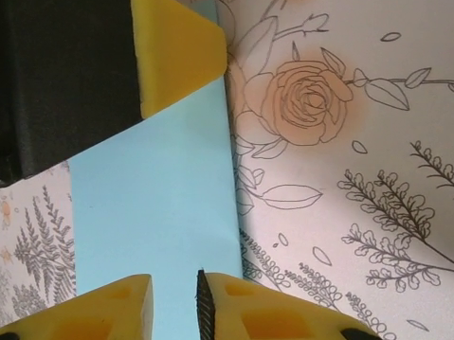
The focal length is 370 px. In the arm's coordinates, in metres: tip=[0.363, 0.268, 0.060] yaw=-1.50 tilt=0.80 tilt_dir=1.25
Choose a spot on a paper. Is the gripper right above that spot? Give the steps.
Paper: pixel (152, 196)
Going straight down, the gripper lands at: (271, 233)
Gap right in the picture ~ -0.057 m
Gap up in the picture ~ 0.004 m
Picture right, in the arm's axes = (cos(yaw), sin(yaw)) = (cos(-1.50), sin(-1.50)) = (0.071, -0.997)
Picture up, in the arm's axes = (-sin(yaw), cos(yaw)) = (0.997, 0.071)
Move = gap right * picture right + gap up * picture up = -0.057 * (0.071, -0.997) + 0.004 * (0.997, 0.071) = (0.000, 0.057) m
Goal = tip + move = (0.363, 0.268) + (0.000, 0.057) = (0.363, 0.325) m
Distance to move = sqrt(0.000**2 + 0.057**2) = 0.057 m
Lined up (within 0.02 m)? 0.057 >= 0.02, so no
